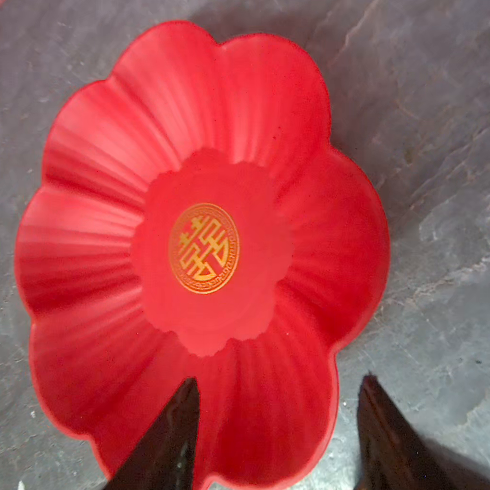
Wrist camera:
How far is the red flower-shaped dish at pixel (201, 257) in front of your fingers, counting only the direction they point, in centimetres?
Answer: Estimated 13.3 centimetres.
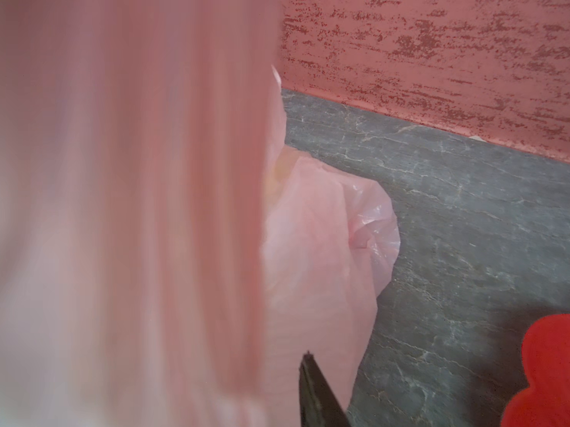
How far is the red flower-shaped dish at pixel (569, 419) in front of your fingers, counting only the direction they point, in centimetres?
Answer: Estimated 5.3 centimetres.
